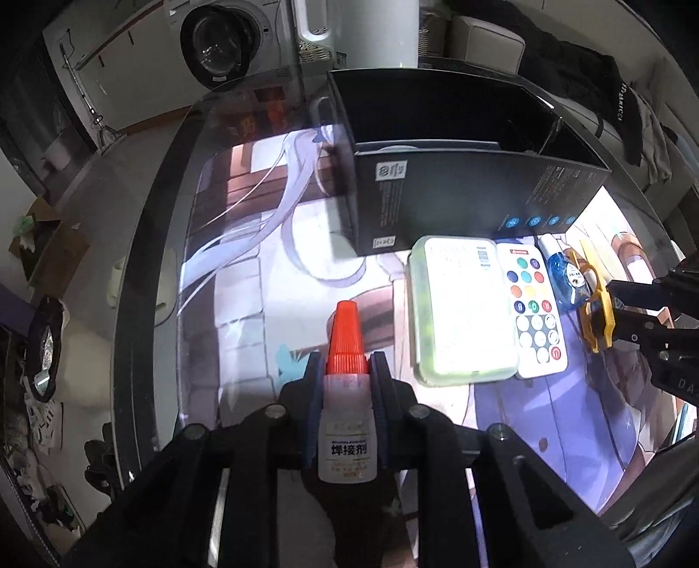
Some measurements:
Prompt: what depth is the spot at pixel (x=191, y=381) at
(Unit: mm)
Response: 129 millimeters

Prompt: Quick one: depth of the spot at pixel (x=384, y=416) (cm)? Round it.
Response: 8 centimeters

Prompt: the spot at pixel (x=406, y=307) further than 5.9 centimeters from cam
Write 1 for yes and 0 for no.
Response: 1

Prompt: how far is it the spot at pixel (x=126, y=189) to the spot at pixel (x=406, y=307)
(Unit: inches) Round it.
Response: 59 inches

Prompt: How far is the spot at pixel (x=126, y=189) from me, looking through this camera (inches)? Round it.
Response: 37 inches

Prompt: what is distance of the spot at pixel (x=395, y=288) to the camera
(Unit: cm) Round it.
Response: 15 centimeters

